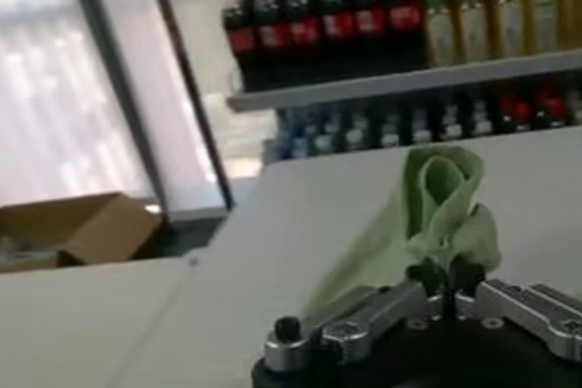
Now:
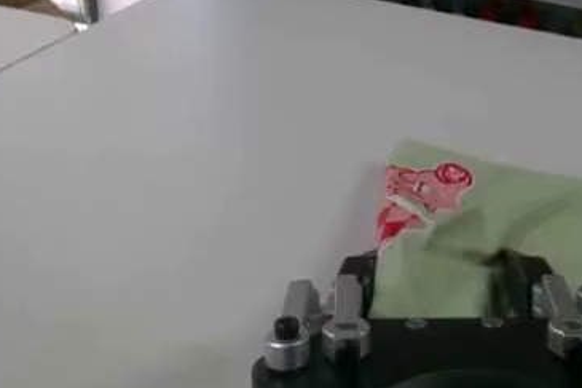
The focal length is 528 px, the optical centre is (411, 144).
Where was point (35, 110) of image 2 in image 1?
[187, 347]
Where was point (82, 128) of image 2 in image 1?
[225, 352]
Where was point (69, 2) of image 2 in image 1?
[138, 190]
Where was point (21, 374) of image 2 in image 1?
out of view
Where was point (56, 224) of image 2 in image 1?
out of view
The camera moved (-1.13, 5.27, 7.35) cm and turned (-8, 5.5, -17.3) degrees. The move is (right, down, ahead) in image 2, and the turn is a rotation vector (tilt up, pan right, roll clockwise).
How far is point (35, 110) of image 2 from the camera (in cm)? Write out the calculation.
In image 1: (187, 347)
Lens distortion: small
Without the rotation = (187, 347) rotated by (8, -5.5, 17.3) degrees = (93, 192)
Shift in y = 192 − 110 = 82 px
Pixels from centre = 192 − 144 = 48 px
Depth = (focal length × move down − pixels from centre × move ahead) / shift = (528 × 5.27 − 48 × 7.35) / 82 = (2782.56 − 352.8) / 82 = 2429.76 / 82 = 29.6 cm
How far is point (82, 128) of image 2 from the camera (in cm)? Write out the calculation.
In image 1: (225, 352)
Lens distortion: small
Without the rotation = (225, 352) rotated by (8, -5.5, 17.3) degrees = (131, 207)
Shift in y = 207 − 128 = 79 px
Pixels from centre = 207 − 144 = 63 px
Depth = (focal length × move down − pixels from centre × move ahead) / shift = (528 × 5.27 − 63 × 7.35) / 79 = (2782.56 − 463.05) / 79 = 2319.51 / 79 = 29.4 cm
